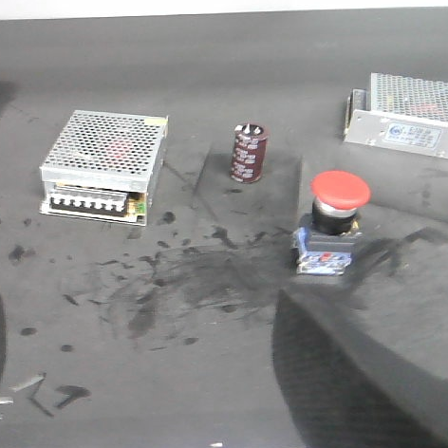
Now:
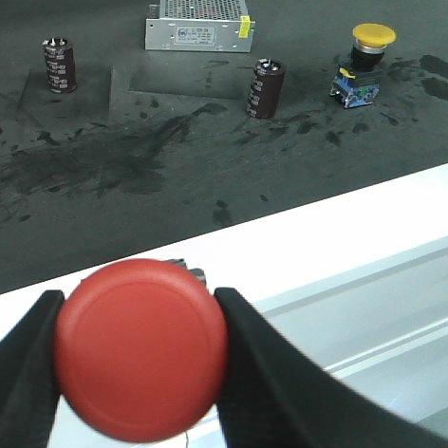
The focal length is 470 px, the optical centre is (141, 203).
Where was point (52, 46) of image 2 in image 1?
[246, 133]
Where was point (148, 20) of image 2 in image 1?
[356, 111]
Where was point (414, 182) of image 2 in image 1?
out of view
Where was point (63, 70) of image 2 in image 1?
[251, 160]
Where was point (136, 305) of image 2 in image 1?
out of view
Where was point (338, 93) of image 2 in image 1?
out of view
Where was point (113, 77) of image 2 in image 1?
[304, 171]
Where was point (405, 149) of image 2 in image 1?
out of view
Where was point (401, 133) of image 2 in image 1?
out of view
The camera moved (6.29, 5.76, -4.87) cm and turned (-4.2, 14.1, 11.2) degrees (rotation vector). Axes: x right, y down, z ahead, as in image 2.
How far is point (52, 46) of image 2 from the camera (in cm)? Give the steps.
Match in image 1: (246, 133)
Lens distortion: small
Without the rotation = (246, 133) rotated by (4.2, -14.1, -11.2) degrees = (111, 91)
Parallax in x = 111 - 52 = 59 px
Pixels from centre = 111 - 141 = -30 px
Depth = (focal length · move right - pixels from centre · move ahead) / parallax = (470 · 6.29 - (-30) · (-4.87)) / 59 = (2956.3 - 146.1) / 59 = 2810.2 / 59 = 47.6 cm
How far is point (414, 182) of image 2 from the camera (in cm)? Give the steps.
Match in image 1: out of view, so can't triangulate
Estimated depth ≈ 37.9 cm
